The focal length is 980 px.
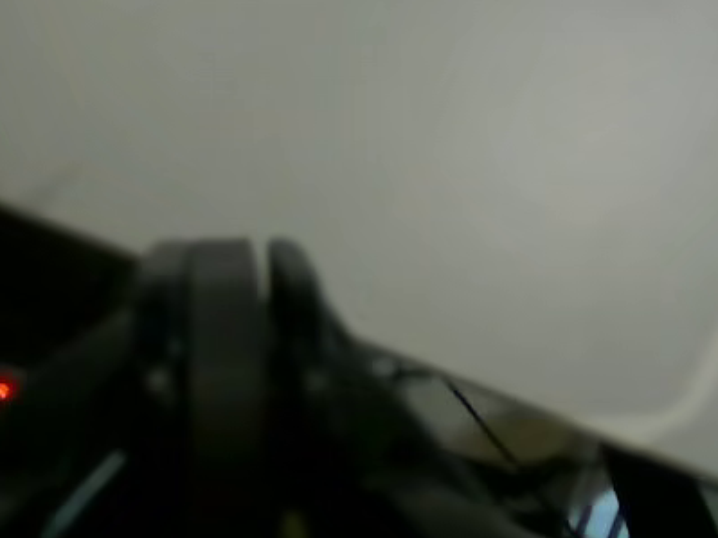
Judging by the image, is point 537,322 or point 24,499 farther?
point 537,322

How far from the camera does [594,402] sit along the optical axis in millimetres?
154

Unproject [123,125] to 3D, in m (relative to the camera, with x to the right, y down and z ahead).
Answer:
(-0.035, -0.021, 0.145)

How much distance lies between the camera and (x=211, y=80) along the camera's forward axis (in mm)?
148

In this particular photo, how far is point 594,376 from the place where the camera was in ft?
0.51

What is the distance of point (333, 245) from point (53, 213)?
42 mm

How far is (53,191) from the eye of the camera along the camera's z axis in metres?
0.14

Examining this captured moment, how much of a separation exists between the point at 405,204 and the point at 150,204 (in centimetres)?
3.8

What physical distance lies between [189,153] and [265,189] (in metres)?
0.01

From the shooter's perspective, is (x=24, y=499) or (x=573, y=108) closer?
(x=24, y=499)

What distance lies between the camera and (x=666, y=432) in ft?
0.51

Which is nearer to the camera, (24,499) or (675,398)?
(24,499)

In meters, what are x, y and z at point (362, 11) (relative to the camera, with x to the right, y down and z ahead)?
(0.000, -0.038, 0.152)

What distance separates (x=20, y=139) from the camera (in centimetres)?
14.2

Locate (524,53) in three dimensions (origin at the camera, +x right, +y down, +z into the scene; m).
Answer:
(0.024, -0.032, 0.156)

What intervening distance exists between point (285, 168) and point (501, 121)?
1.32 inches

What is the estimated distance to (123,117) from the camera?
0.14 m

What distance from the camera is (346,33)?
0.497 feet

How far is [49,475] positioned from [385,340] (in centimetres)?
7.9

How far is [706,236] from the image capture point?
0.16m

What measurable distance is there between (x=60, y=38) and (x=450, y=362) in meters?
0.08
